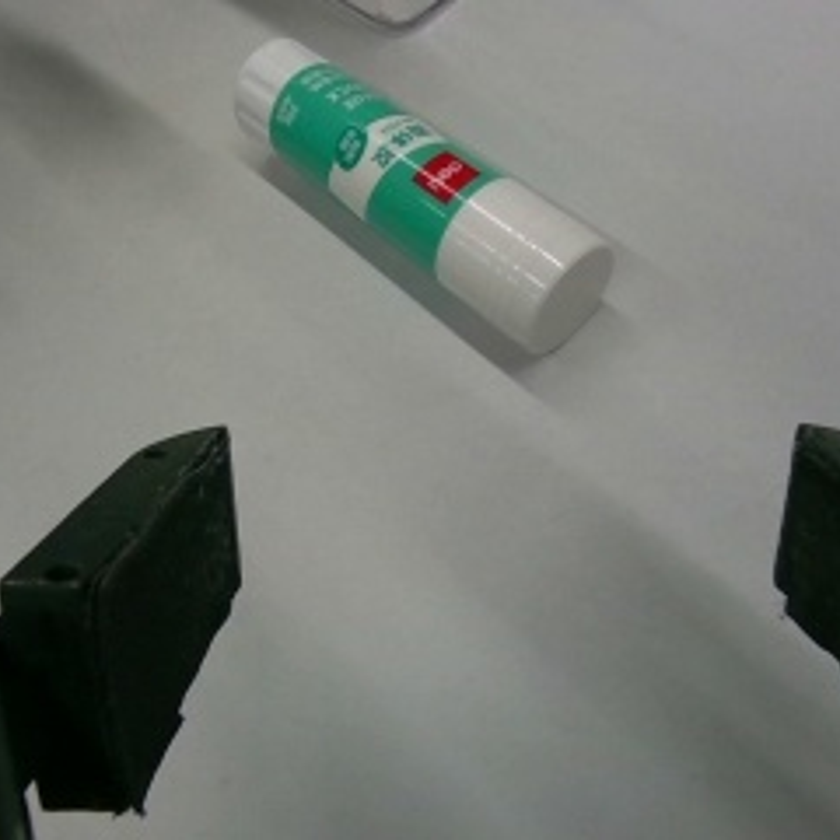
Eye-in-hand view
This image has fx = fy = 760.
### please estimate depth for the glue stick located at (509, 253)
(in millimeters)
144 mm

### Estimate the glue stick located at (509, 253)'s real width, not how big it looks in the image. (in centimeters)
2.2 cm

